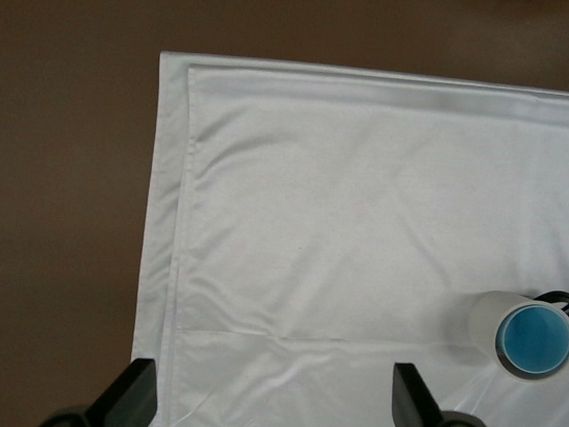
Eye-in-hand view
the cup seen at (534, 338) depth: 47.8 cm
depth reading for the cloth seen at (328, 204): 53.7 cm
further back: the mug seen at (482, 316) or point (46, 162): point (46, 162)
further back: point (17, 169) or point (410, 408): point (17, 169)
the cup seen at (534, 338) → the cloth seen at (328, 204) length: 30.7 cm
point (24, 79) range from camera: 57.4 cm
